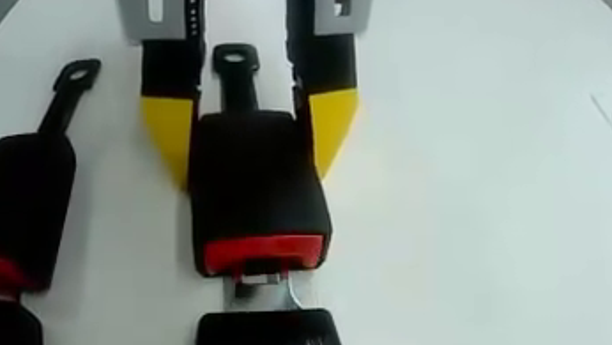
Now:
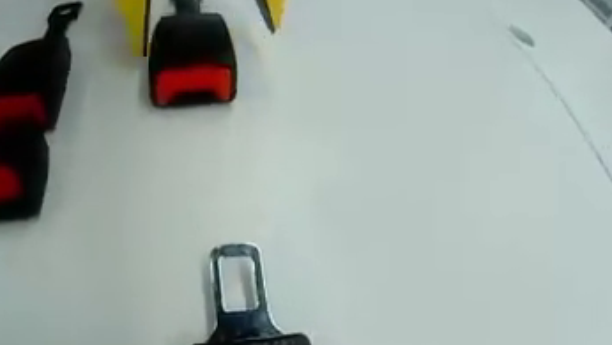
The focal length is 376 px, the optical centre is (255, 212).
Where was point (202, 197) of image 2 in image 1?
out of view
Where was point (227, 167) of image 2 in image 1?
out of view
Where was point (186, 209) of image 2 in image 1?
out of view
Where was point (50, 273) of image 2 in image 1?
out of view
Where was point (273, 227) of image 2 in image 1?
out of view
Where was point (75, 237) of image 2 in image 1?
out of view
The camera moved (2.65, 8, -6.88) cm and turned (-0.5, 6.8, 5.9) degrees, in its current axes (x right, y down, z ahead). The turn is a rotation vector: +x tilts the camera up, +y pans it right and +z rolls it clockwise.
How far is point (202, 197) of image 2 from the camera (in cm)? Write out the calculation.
In image 1: out of view, so can't triangulate
Estimated depth ≈ 20.1 cm
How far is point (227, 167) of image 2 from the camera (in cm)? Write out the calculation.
In image 1: out of view, so can't triangulate
Estimated depth ≈ 21.4 cm
